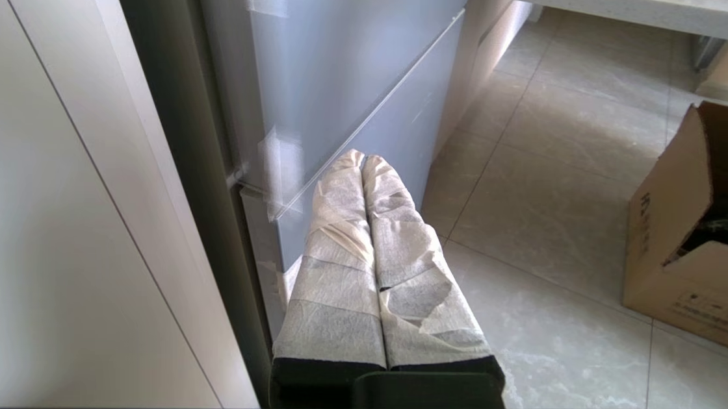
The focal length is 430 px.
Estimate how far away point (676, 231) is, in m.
1.084
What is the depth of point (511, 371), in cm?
112.3
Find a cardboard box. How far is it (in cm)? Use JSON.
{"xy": [684, 232], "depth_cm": 103.3}
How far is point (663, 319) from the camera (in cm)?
120.8
